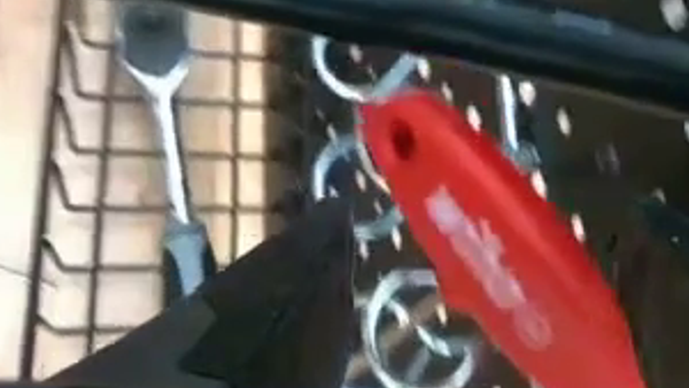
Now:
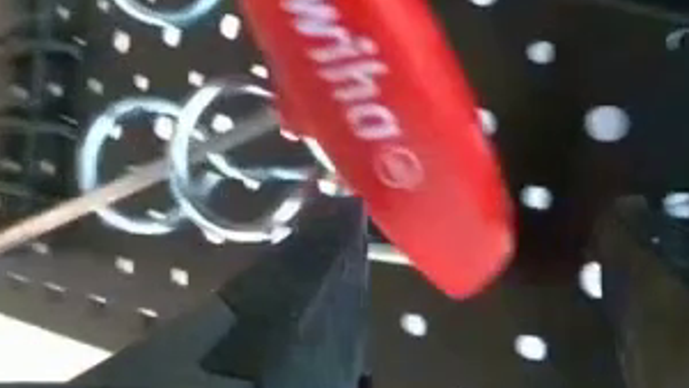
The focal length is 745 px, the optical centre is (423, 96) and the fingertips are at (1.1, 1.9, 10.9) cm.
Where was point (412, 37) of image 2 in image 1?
[524, 220]
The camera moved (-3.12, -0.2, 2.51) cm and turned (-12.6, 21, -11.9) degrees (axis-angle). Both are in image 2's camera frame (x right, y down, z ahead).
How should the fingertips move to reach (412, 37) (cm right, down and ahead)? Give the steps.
Same point in image 1: (524, 220)
Lens distortion: small
With the camera's turn undone = (524, 220) rotated by (12.6, -21, 11.9) degrees = (237, 45)
Disparity in x = 237 - 412 = -175 px
Pixels from centre = 237 - 423 = -186 px
Depth = (focal length × move right - pixels from centre × move ahead) / disparity = (745 × (-3.12) - (-186) × 2.51) / (-175) = (-2324.4 - (-466.86)) / (-175) = -1857.54 / (-175) = 10.6 cm
Right of the camera = (x - centre x) × depth / focal length = (412 - 423) × 10.6 / 745 = -0.2 cm
Down from the camera = (y - centre y) × depth / focal length = (37 - 96) × 10.6 / 745 = -0.8 cm
From the fingertips = (right, down, depth) - fingertips = (-0.2, -0.8, 10.6) - (1.1, 1.9, 10.9) = (-1.3, -2.7, -0.3) cm
If I closed now, would that point be between the fingertips? no
